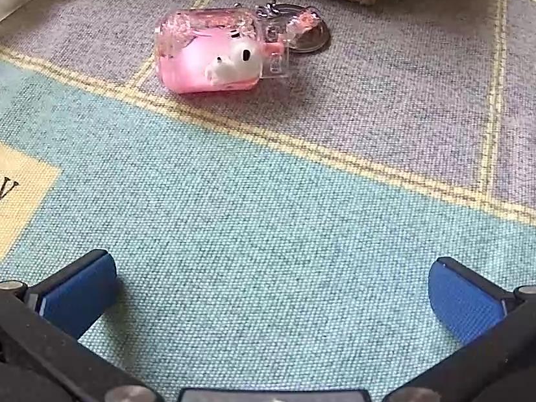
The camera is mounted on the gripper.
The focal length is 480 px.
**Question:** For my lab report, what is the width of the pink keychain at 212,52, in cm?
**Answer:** 3.2 cm

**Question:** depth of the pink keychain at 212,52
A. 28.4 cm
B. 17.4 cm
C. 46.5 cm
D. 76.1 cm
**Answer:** B

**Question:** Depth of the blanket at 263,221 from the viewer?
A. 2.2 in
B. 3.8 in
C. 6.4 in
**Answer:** C

